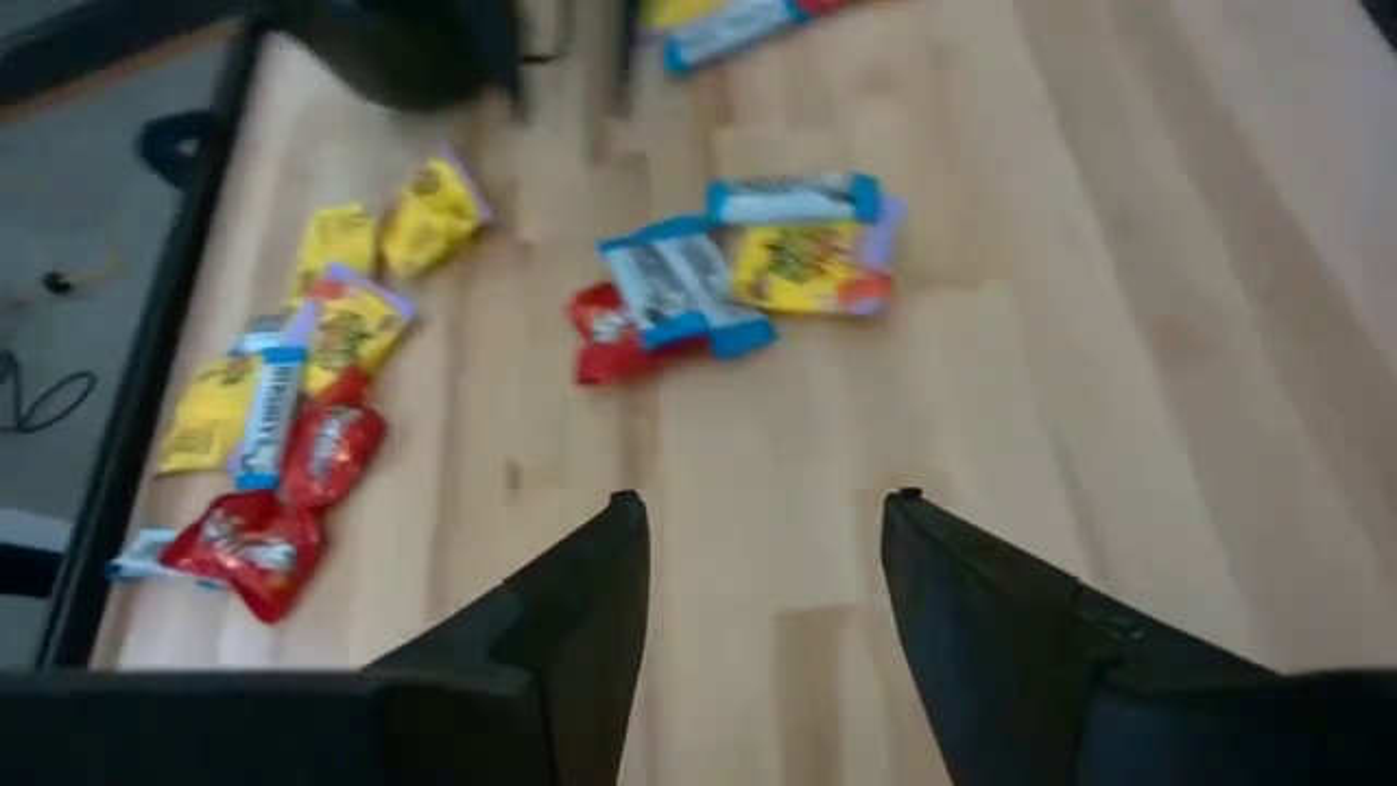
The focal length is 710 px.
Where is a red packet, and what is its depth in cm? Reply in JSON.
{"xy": [249, 544], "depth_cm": 38.3}
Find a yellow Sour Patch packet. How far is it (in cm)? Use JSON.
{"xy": [439, 215], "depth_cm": 45.1}
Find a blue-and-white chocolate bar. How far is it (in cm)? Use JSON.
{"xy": [666, 260], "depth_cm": 37.7}
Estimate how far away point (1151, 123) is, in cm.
34.2
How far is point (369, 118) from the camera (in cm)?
53.7
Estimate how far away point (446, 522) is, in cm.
37.4
